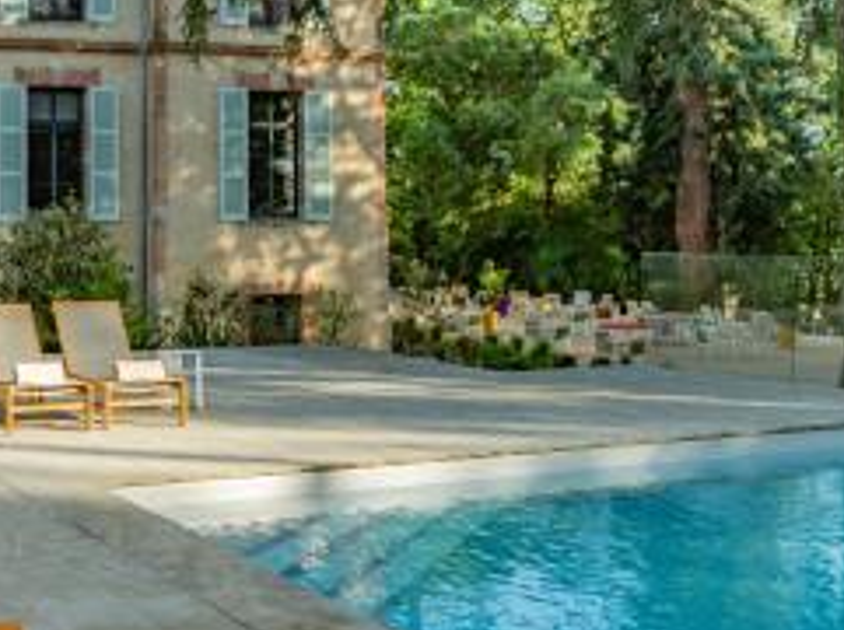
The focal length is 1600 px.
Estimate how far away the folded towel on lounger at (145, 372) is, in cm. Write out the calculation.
Edges: (116, 370), (167, 370)
Physical size ~ 37.8 cm
Size in pixels = 167 - 116 = 51 px
Depth = focal length * physical size / size in pixels = 1600 * 37.8 / 51 = 1185.9 cm
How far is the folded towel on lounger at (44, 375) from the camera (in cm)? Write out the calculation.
Edges: (15, 375), (65, 372)
Physical size ~ 36.7 cm
Size in pixels = sqrt((65 - 15)**2 + (375 - 372)**2) = 50 px
Depth = focal length * physical size / size in pixels = 1600 * 36.7 / 50 = 1174.4 cm
